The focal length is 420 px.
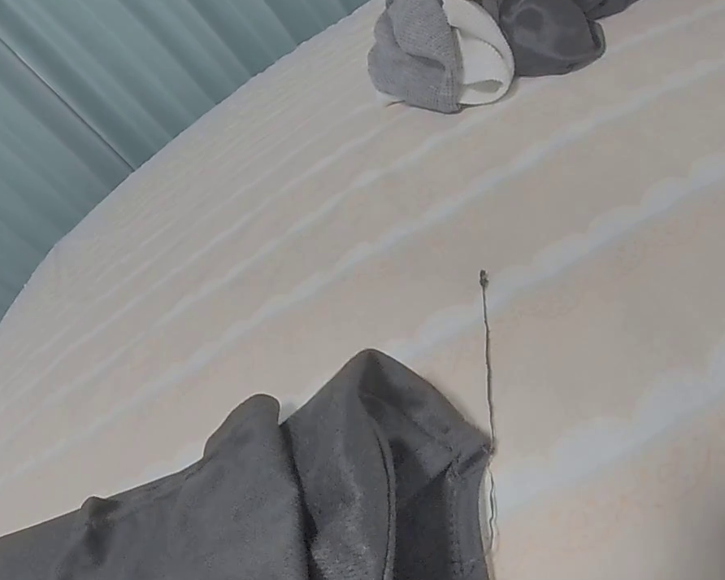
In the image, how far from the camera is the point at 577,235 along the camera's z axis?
18.0 centimetres

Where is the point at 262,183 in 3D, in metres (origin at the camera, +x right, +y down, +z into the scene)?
(-0.098, -0.110, 0.421)

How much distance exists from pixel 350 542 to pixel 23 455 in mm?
398

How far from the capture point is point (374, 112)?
1.311 ft

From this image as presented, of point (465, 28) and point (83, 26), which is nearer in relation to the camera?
point (465, 28)

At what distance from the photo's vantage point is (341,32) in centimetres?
89.8

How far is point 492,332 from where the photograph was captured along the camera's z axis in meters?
0.166

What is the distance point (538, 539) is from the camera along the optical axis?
0.104 meters

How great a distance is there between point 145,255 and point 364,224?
13.58 inches

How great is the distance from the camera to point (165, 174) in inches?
31.66

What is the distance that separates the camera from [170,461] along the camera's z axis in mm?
199

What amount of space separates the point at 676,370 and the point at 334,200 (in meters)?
0.241

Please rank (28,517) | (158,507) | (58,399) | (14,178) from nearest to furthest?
(158,507) → (28,517) → (58,399) → (14,178)

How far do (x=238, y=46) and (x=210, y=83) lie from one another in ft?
0.531

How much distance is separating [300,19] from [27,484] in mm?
1512

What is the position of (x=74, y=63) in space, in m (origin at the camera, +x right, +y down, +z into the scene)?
(-0.968, -0.863, 1.232)

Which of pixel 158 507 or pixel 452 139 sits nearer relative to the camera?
pixel 158 507

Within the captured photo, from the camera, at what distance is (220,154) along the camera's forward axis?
0.626 metres

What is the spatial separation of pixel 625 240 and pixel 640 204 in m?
0.024

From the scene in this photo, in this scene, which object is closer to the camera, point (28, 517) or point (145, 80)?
point (28, 517)

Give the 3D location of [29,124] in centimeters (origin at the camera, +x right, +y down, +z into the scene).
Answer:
(-123.6, -71.7, 130.7)

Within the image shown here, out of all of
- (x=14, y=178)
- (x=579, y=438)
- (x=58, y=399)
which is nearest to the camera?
(x=579, y=438)

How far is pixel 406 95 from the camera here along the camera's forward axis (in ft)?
1.153
